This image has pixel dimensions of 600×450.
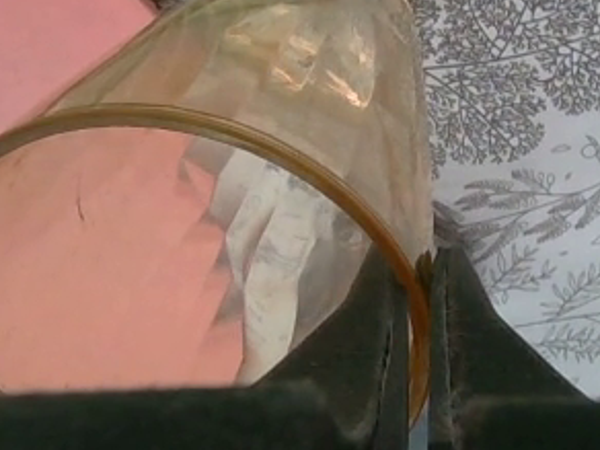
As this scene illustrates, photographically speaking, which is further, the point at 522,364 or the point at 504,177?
the point at 504,177

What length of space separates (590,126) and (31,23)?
19.2 cm

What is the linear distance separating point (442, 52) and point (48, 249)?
0.158m

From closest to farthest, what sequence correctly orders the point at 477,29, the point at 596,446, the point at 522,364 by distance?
the point at 596,446
the point at 522,364
the point at 477,29

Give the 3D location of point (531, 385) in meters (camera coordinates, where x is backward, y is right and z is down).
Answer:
(-0.083, 0.024, 0.017)

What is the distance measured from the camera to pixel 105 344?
0.170 meters

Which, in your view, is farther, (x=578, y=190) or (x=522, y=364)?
(x=578, y=190)

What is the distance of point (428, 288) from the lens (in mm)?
120

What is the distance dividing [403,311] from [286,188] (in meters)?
0.073

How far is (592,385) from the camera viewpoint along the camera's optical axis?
34.6 centimetres

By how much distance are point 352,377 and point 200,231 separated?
0.323ft

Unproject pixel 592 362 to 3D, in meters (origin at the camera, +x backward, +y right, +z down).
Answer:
(-0.339, 0.126, 0.060)

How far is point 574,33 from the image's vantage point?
0.864 feet

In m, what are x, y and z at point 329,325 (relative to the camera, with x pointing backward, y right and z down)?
(-0.104, 0.004, 0.013)

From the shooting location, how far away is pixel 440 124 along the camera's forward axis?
0.287 meters

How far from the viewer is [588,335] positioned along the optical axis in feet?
1.087

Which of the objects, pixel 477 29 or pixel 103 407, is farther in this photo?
pixel 477 29

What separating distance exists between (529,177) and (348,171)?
0.183m

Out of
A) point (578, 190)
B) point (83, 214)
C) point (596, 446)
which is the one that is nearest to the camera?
point (596, 446)

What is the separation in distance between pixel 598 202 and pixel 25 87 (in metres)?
0.208

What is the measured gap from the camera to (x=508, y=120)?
283 millimetres

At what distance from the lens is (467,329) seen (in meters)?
0.099

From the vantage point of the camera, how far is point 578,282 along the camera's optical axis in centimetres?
31.8
